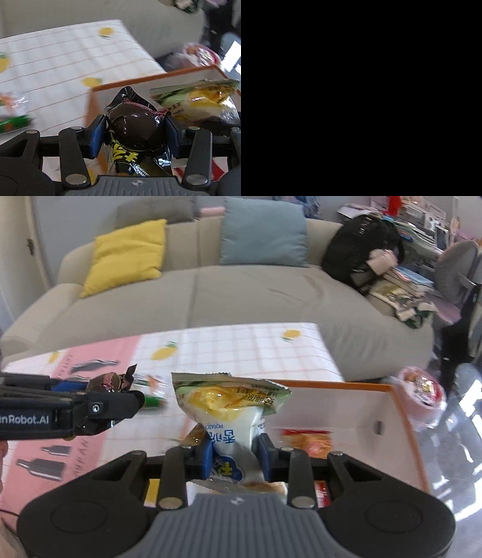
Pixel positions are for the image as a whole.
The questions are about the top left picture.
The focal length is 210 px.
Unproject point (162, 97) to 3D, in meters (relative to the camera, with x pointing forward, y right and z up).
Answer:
(0.184, 0.038, 0.000)

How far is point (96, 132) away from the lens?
0.112 meters

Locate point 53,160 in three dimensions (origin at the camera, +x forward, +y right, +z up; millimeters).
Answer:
(318, -111, -104)

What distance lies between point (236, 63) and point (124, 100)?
7.220 ft

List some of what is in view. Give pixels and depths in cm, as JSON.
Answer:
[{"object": "dark brown snack packet", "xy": [133, 126], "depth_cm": 12.9}, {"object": "orange-rimmed box", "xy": [136, 81], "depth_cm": 31.7}, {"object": "lemon-print tablecloth", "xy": [53, 58], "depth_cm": 46.8}]

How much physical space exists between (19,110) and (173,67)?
81.4 cm

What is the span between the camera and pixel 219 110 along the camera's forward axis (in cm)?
16.7

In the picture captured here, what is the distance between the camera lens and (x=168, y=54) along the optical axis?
1011mm

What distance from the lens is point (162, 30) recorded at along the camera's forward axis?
878 millimetres

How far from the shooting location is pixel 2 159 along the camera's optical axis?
0.228ft

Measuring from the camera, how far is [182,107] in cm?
17.4

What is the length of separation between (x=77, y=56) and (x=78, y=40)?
0.068 meters

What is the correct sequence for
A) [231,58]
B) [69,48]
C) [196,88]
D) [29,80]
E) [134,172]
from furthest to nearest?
1. [231,58]
2. [69,48]
3. [29,80]
4. [196,88]
5. [134,172]

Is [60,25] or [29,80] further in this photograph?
[60,25]

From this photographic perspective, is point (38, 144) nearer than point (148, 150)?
Yes

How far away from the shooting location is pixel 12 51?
0.449m

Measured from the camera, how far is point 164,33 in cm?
89.5

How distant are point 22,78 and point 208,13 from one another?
116.9 cm
